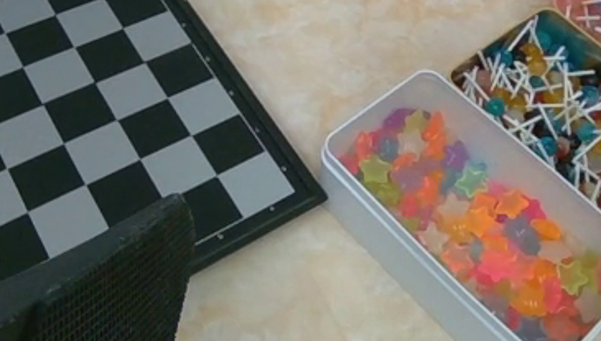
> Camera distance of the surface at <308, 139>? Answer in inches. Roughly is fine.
20 in
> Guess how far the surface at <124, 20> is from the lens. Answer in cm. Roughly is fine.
53 cm
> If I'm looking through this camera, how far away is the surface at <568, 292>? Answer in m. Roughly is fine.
0.42 m
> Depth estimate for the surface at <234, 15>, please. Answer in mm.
564 mm
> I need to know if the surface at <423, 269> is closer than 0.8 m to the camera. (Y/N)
Y
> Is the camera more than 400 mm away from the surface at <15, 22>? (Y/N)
Y
